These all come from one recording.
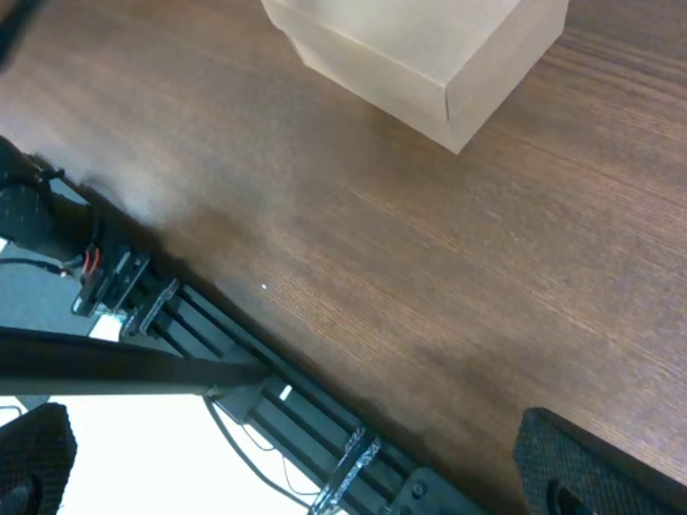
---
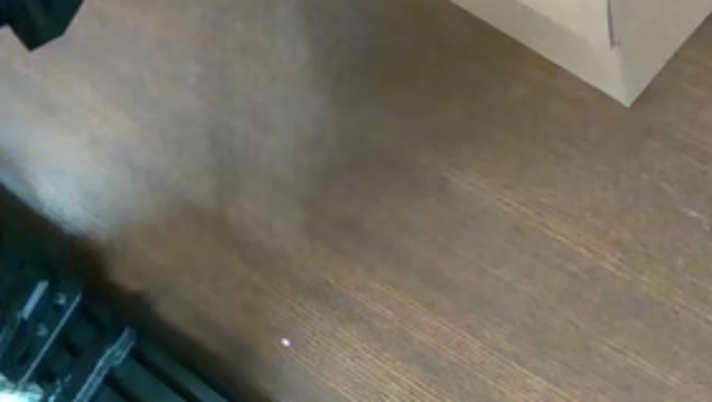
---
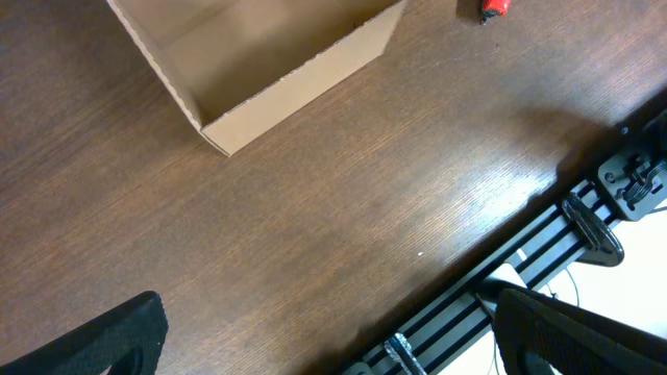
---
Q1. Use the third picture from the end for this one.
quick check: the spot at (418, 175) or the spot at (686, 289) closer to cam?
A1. spot at (686, 289)

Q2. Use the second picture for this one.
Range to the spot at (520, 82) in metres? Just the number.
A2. 0.428

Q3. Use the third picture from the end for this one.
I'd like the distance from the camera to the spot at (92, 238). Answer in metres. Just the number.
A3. 0.449

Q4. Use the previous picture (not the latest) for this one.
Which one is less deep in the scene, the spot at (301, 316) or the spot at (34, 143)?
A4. spot at (301, 316)

